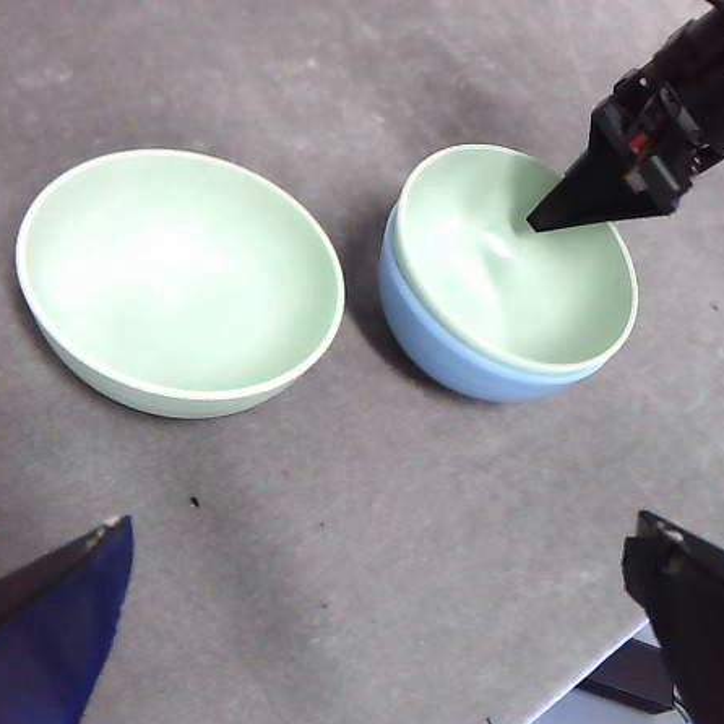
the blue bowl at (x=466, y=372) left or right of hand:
right
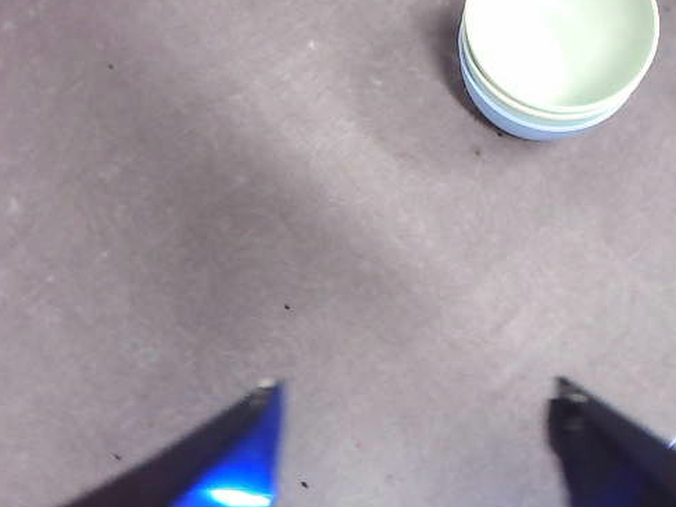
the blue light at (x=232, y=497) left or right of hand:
left
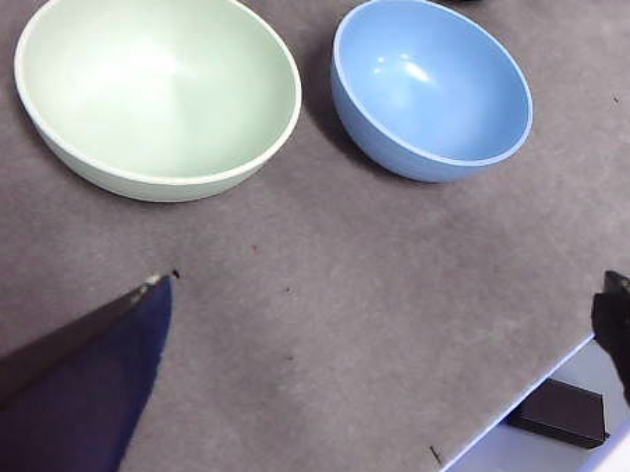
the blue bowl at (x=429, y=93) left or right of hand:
right
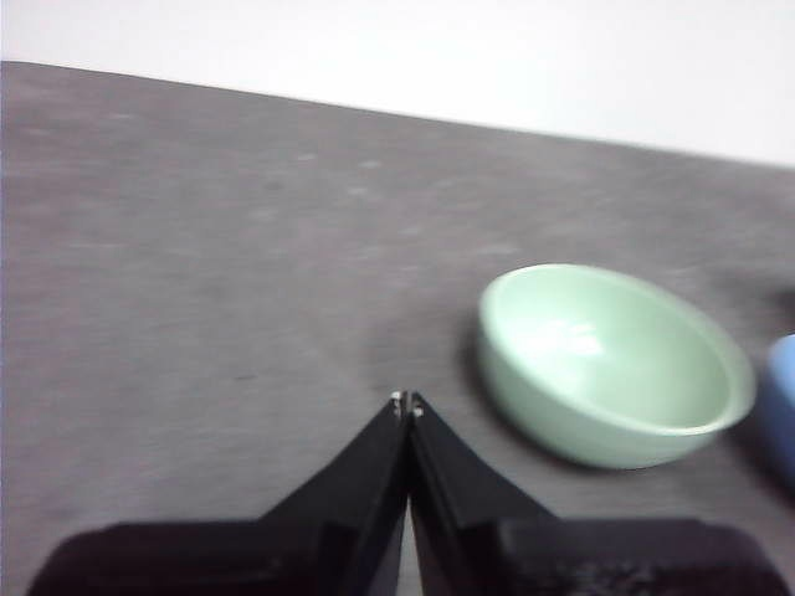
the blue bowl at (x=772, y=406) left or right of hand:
right
